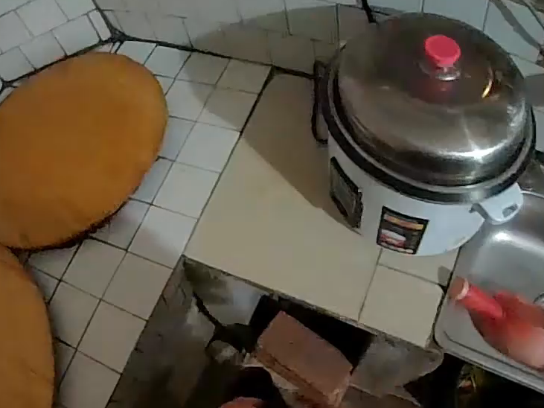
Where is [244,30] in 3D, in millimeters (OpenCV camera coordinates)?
(-44, -350, 884)

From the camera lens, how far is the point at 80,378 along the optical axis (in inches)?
26.54

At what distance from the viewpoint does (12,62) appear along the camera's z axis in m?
1.03

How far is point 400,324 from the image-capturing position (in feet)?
2.24

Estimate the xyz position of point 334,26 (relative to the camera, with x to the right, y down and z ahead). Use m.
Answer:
(0.121, -0.318, 0.784)

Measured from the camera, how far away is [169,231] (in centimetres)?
79.7

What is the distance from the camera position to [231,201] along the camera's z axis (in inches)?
32.33

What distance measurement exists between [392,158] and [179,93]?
0.54m

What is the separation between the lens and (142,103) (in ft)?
2.96

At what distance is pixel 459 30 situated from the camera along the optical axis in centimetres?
54.8

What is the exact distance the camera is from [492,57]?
21.52 inches

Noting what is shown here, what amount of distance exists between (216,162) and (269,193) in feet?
0.39

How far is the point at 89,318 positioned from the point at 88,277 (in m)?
0.08

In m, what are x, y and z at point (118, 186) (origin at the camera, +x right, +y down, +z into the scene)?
(-0.287, -0.036, 0.831)

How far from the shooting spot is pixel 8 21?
3.066 ft
